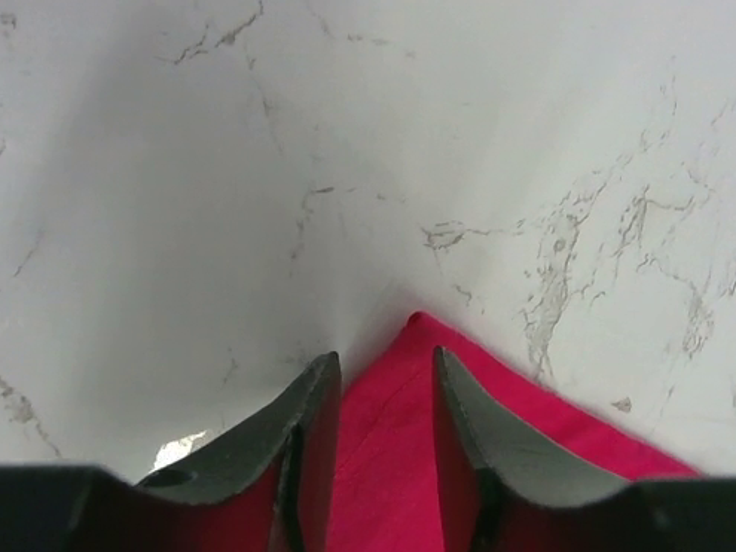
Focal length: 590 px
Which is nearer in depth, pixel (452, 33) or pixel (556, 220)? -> pixel (452, 33)
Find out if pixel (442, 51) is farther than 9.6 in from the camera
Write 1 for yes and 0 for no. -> 0
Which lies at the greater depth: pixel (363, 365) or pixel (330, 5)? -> pixel (363, 365)
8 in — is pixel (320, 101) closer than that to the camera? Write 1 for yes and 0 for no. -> 1
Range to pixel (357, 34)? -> 5.2 in
